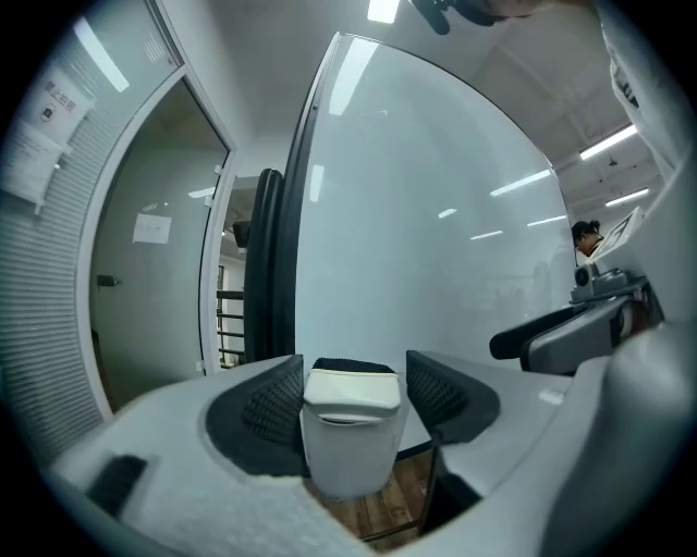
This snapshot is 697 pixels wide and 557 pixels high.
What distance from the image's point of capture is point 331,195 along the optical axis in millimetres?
141

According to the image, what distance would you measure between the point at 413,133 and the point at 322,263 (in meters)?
0.215

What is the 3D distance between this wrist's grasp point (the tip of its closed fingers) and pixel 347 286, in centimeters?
5.6

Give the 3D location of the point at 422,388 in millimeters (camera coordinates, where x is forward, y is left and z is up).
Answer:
(70, -36, -56)

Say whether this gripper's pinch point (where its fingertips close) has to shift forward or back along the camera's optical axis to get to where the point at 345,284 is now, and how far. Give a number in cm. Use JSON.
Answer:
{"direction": "forward", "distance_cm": 3.0}

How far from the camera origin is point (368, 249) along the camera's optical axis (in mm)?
146

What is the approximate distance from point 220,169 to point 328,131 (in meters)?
1.678

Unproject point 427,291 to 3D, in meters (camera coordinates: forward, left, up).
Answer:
(0.159, -0.078, -0.013)

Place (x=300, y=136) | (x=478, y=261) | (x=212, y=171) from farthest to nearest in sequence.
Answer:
1. (x=212, y=171)
2. (x=478, y=261)
3. (x=300, y=136)

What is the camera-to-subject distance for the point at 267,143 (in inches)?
50.80

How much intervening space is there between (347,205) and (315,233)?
0.135 ft

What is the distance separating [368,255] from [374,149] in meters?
0.124

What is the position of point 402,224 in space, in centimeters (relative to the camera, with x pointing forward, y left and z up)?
(15.6, -5.1, 5.4)

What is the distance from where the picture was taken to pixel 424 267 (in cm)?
15.9

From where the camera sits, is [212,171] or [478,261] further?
[212,171]

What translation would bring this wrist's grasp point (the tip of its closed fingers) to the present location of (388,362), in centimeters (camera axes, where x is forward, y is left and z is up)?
(3.5, -2.7, -2.8)

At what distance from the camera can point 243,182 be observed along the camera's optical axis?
1.336 m

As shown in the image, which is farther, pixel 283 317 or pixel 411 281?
pixel 411 281

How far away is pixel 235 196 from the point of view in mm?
2359

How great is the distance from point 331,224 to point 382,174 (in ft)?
0.268

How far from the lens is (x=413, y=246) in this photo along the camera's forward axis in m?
0.157

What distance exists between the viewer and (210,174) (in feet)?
3.263

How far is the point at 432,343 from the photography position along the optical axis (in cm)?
15.7

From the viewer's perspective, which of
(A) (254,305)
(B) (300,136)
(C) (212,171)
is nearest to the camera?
(A) (254,305)

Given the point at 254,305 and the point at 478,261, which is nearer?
the point at 254,305

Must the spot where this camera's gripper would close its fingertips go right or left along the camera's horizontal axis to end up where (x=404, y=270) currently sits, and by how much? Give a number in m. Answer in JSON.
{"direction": "right", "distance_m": 0.043}

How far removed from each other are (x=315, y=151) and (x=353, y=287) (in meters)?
0.141
